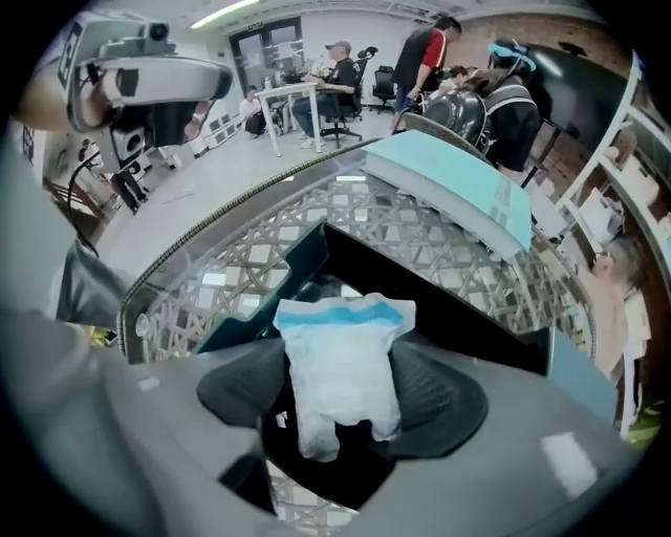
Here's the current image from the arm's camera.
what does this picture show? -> A fisheye view of a gripper with a white and blue item between its pads over a glass-topped woven table, in a room with several people.
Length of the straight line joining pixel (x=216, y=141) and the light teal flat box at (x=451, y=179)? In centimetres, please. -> 386.6
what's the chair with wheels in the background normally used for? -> It's for sitting on, usually at a desk or table.
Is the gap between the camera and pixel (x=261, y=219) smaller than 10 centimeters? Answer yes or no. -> No.
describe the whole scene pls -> A gripper with dark pads is at the bottom of the view, with a white item with a blue band between the pads, above a glass-topped woven table. A light teal box and a dark open box or tray are on the table. Behind it is a bright room with several people, a white table, office chairs and a white shelf on the right.
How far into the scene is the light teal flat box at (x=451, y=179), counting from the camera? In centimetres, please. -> 16.3
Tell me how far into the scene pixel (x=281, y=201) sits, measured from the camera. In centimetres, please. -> 20.8
